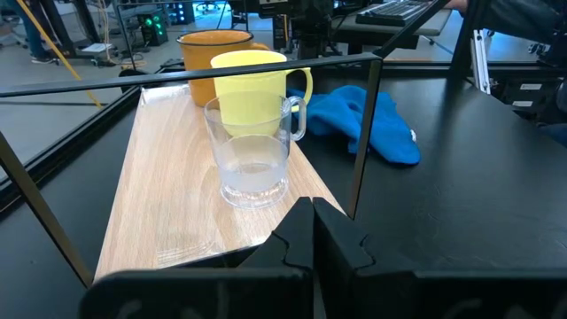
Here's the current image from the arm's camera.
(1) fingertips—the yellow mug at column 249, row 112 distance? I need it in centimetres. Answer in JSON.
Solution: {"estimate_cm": 18.4}
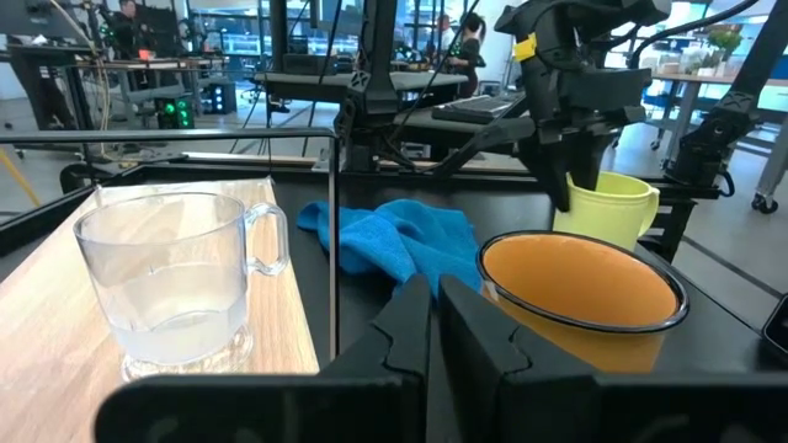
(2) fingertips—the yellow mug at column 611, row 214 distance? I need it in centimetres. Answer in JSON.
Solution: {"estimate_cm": 34.4}
